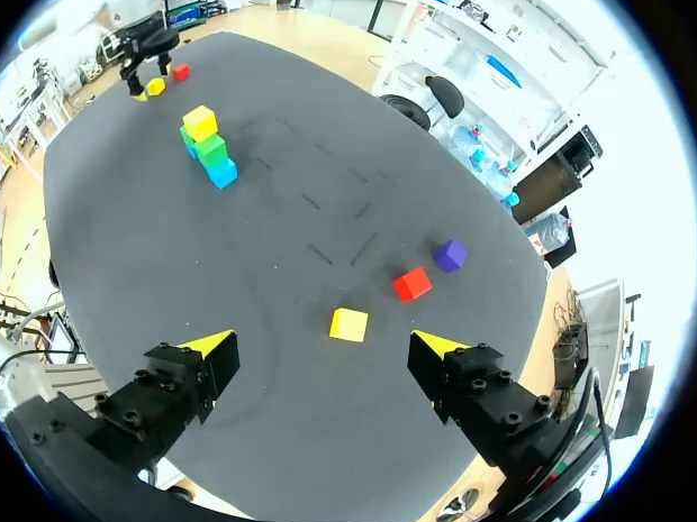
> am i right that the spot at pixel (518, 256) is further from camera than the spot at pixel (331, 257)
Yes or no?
yes
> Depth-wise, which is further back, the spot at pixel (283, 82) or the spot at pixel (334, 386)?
the spot at pixel (283, 82)
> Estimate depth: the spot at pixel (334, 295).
27.0 centimeters
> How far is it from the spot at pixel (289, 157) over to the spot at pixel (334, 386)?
30.6 centimeters
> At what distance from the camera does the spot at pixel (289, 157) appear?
31.0 centimeters
